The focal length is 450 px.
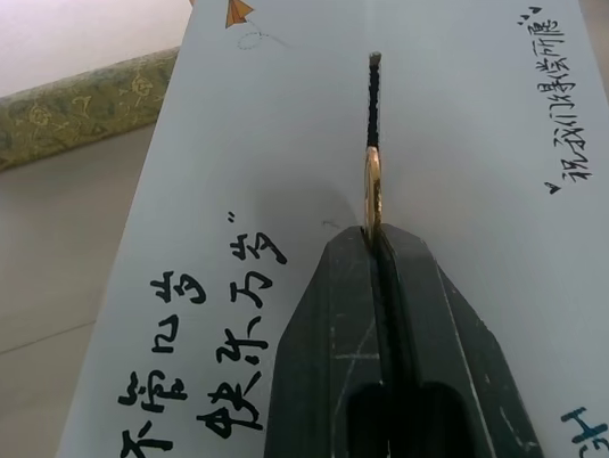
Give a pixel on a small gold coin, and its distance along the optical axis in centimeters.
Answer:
(372,185), 10.3 centimeters

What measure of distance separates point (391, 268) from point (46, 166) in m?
0.303

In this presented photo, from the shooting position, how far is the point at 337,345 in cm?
6.3

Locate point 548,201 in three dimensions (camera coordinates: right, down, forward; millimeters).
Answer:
(60, -7, 108)

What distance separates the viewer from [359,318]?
67mm

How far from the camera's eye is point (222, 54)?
14.1 cm

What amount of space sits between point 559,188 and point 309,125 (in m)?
0.067

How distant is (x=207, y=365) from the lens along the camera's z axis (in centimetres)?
10.0

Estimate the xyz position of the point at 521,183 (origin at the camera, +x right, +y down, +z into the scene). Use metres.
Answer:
(0.055, -0.011, 0.111)

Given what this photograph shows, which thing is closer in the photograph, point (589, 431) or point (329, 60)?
point (589, 431)

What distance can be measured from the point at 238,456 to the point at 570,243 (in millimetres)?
87

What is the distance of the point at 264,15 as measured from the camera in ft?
0.481

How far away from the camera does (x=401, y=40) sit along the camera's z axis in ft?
0.441

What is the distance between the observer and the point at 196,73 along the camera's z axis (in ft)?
0.457

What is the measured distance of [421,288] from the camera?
0.237 ft

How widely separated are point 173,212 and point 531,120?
0.098 metres

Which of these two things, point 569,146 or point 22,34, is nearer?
point 569,146

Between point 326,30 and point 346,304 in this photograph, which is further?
point 326,30
